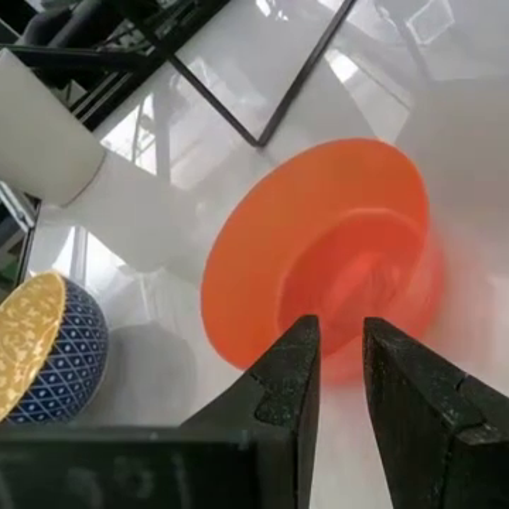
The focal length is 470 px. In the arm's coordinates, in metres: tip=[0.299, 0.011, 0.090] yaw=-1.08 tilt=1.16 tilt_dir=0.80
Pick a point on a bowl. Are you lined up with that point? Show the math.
Bowl: pixel (327, 252)
Going straight down, the gripper lands at: (483, 447)
Gap right in the picture ≈ -0.047 m
Gap up in the picture ≈ 0.099 m
Picture right, in the arm's axes = (cos(yaw), sin(yaw)) = (cos(-1.08), sin(-1.08)) = (0.471, -0.882)
Picture up, in the arm's axes = (-sin(yaw), cos(yaw)) = (0.882, 0.471)
Move = gap right · picture right + gap up · picture up = -0.047 · (0.471, -0.882) + 0.099 · (0.882, 0.471) = (0.065, 0.088) m
New position = tip + move = (0.299, 0.011) + (0.065, 0.088) = (0.364, 0.099) m
Distance to move = √(0.065² + 0.088²) = 0.109 m
Lined up (within 0.02 m)? 0.109 ≥ 0.02, so no
